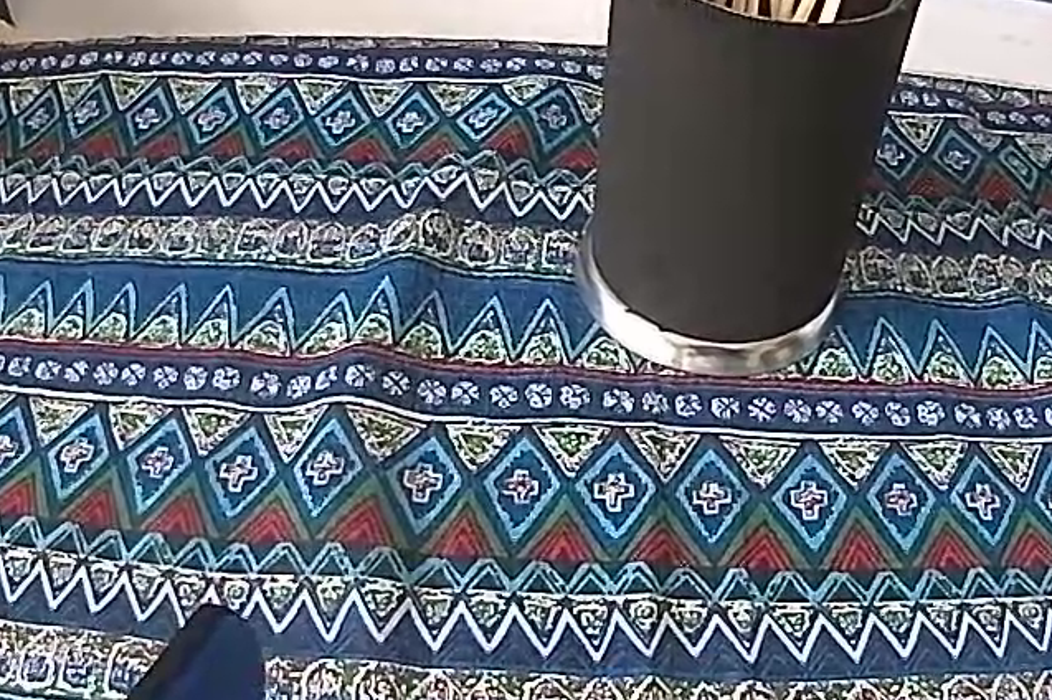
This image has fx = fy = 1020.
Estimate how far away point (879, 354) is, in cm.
43.4
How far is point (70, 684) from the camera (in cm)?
29.5
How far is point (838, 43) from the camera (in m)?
0.31
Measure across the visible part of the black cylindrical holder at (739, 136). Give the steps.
Actual size ≈ 10.0 cm
Edges: (601, 126), (875, 157)
Apparent size = √((875 - 601)² + (157 - 126)²) = 276 px
